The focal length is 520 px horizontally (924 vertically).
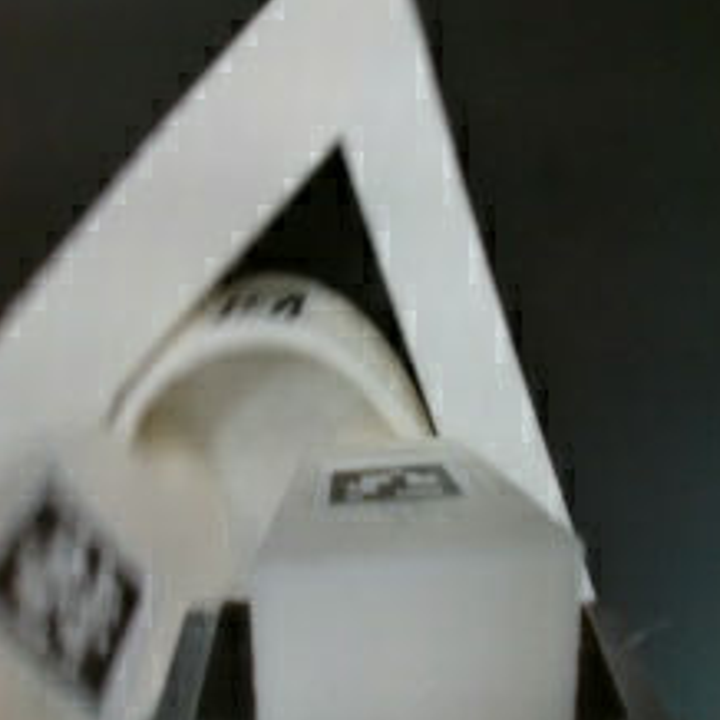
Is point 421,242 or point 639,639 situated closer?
point 421,242

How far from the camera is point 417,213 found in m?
0.117

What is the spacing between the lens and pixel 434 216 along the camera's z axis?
11.7 centimetres

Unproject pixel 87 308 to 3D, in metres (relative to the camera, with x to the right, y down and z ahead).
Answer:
(-0.061, -0.007, 0.119)

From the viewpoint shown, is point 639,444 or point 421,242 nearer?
point 421,242

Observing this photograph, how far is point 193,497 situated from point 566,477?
0.351 feet

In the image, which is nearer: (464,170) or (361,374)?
(361,374)

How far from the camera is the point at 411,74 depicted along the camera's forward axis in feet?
0.372

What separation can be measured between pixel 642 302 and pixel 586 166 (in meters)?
0.028

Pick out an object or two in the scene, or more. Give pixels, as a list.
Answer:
- chunky white stool leg (407, 606)

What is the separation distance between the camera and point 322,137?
0.380ft

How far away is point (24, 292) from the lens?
0.148 metres

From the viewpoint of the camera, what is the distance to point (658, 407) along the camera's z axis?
0.151m

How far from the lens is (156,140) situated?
11.6 cm

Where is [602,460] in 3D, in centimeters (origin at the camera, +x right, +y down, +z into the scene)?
(7.2, 1.7, 15.3)

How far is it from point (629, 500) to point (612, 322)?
0.102 feet

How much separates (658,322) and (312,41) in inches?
4.23

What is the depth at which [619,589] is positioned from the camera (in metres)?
0.158
